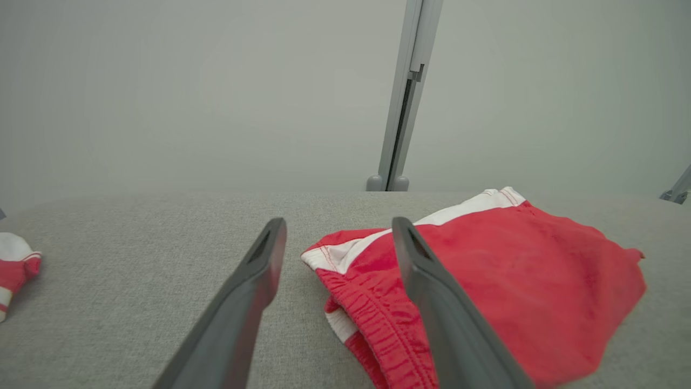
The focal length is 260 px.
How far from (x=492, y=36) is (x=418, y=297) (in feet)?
2.186

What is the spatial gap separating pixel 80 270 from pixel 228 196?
157mm

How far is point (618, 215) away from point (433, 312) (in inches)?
18.62

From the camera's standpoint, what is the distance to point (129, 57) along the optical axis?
1.586 feet

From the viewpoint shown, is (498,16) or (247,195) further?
(498,16)

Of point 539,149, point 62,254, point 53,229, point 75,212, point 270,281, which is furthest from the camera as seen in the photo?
point 539,149

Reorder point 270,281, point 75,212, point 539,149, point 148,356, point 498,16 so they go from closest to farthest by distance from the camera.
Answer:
point 270,281, point 148,356, point 75,212, point 498,16, point 539,149

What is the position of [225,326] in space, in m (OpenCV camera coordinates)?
(-0.029, 0.029, 0.063)

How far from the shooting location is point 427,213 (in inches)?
12.47

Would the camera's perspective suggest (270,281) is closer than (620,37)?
Yes

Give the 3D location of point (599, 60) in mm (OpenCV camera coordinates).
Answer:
(594, -343, 591)

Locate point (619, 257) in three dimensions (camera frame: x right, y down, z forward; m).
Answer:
(0.213, 0.040, 0.198)

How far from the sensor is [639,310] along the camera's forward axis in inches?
8.13

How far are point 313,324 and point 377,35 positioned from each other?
550 millimetres

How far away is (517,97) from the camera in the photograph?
62.1 centimetres

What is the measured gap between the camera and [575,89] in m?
0.624

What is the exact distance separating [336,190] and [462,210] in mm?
435

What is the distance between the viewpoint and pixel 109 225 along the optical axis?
0.260 m

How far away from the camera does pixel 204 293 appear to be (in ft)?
0.636

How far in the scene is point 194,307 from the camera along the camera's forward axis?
183 millimetres

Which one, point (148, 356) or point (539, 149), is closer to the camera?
point (148, 356)

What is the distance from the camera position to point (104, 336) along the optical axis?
160 mm

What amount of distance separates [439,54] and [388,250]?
532mm
